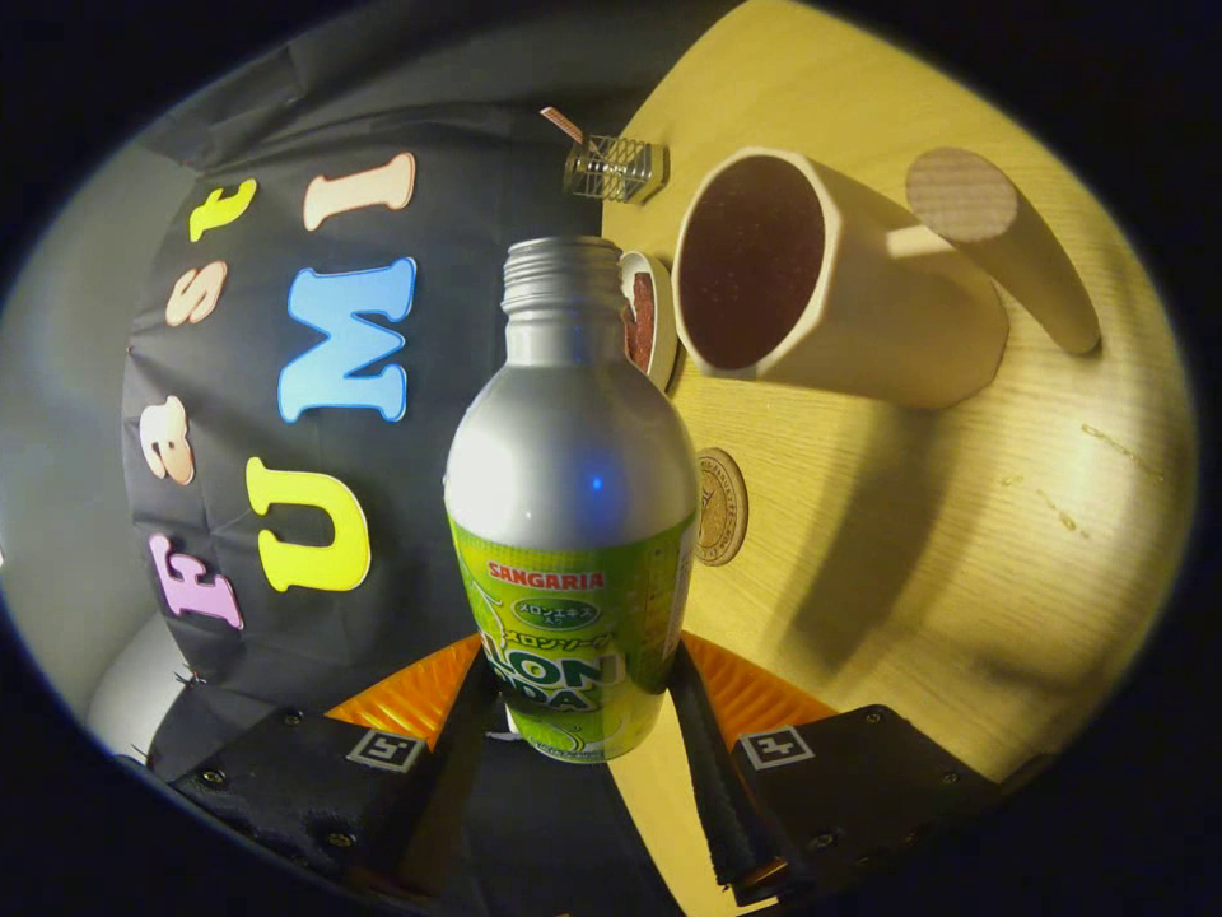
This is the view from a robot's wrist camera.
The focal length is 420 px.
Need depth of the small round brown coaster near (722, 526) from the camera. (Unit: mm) ~308mm
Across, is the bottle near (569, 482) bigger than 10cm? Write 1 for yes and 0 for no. 0
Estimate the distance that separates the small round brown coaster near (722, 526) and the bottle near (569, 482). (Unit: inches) ~10.1in
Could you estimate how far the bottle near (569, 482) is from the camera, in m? ~0.080m
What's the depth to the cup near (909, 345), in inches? ~3.3in
